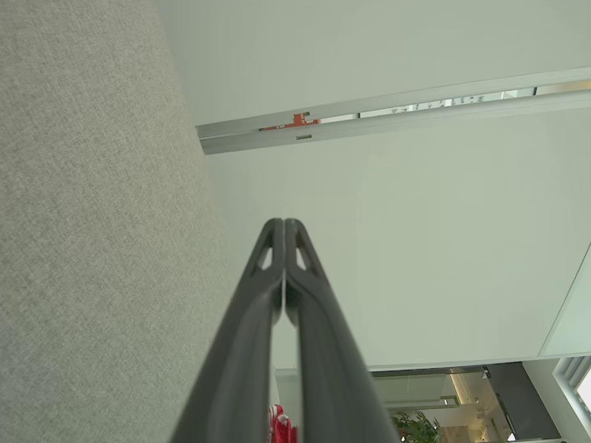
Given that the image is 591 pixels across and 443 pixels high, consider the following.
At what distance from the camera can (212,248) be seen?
1.271 feet

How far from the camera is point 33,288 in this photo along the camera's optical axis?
152 mm

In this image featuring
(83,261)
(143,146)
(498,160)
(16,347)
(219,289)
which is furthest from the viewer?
(498,160)

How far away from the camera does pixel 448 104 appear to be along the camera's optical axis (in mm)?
691

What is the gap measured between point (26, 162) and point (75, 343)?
10.5 centimetres

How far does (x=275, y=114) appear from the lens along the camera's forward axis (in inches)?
27.73

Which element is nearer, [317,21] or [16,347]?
[16,347]

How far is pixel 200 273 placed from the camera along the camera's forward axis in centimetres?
34.4

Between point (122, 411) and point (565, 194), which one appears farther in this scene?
point (565, 194)

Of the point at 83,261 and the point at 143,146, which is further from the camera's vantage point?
the point at 143,146

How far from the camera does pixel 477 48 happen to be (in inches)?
24.70

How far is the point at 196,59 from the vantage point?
0.639 metres

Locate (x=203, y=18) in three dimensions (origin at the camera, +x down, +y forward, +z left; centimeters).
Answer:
(-40.2, 59.6, 18.1)

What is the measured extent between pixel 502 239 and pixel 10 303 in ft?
3.334

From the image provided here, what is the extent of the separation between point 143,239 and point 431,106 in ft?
2.175

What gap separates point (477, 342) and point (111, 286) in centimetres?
125.1

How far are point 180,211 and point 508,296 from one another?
1.057m

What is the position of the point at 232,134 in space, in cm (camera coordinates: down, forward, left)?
(-20.5, 73.3, 14.7)

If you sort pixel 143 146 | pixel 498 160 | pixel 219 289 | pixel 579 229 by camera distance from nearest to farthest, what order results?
pixel 143 146 < pixel 219 289 < pixel 498 160 < pixel 579 229

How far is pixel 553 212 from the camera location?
83.8cm

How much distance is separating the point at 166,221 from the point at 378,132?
0.573 meters

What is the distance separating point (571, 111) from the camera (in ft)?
2.282

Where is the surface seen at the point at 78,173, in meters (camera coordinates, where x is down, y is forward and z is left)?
(-0.030, 0.186, 0.134)
